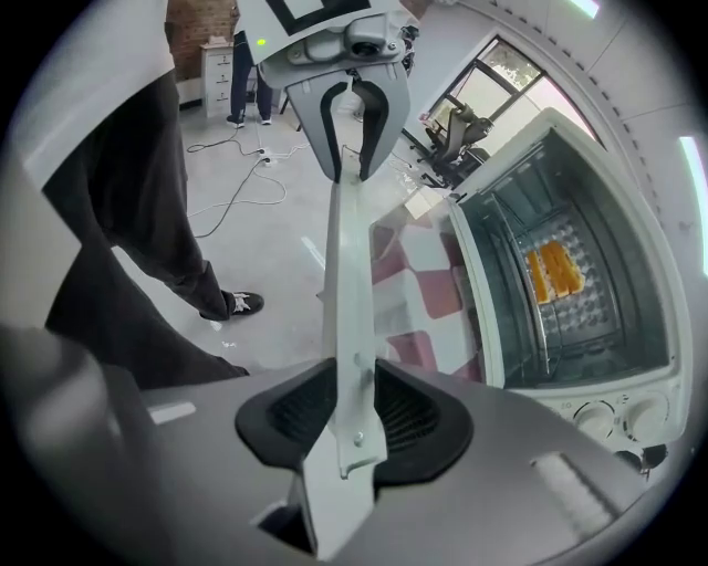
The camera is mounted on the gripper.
Please identify which of the spot at (506, 324) and the spot at (427, 126) is nearest the camera. Answer in a sentence.
Answer: The spot at (506, 324) is closer.
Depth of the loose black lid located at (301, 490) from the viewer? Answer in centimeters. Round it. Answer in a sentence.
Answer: The camera can't see the loose black lid from here.
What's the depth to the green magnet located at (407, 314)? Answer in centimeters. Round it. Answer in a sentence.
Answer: I can't spot any green magnet.
At which pixel can you see any bar, and how far away, in centimeters?
Answer: (349, 278), 13 cm
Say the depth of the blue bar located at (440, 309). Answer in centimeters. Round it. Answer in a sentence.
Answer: This photo doesn't show any blue bar.
